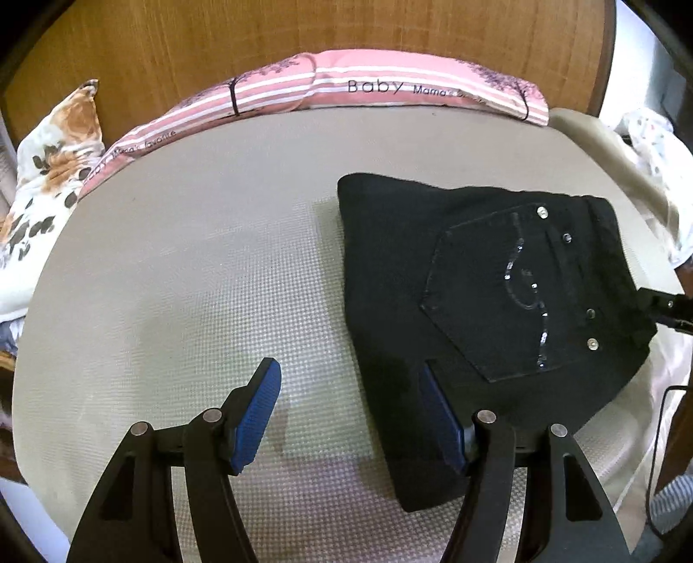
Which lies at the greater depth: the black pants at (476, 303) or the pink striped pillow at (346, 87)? the pink striped pillow
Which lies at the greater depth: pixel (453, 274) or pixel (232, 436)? pixel (453, 274)
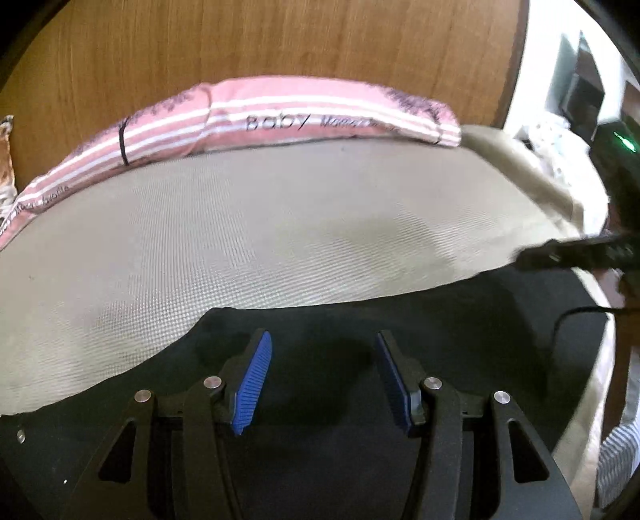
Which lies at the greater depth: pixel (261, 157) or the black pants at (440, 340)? pixel (261, 157)
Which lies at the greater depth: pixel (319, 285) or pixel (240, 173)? pixel (240, 173)
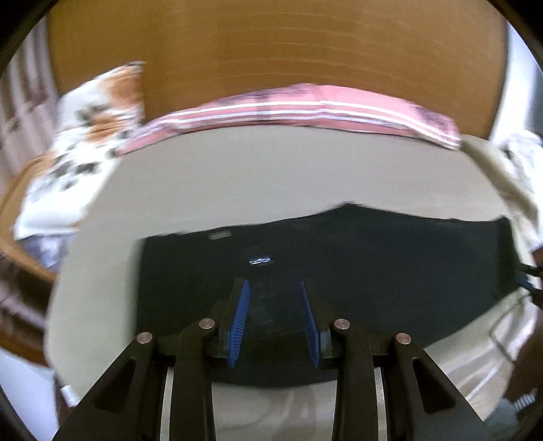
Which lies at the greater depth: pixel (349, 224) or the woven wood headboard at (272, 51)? the woven wood headboard at (272, 51)
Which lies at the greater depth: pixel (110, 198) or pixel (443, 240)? pixel (110, 198)
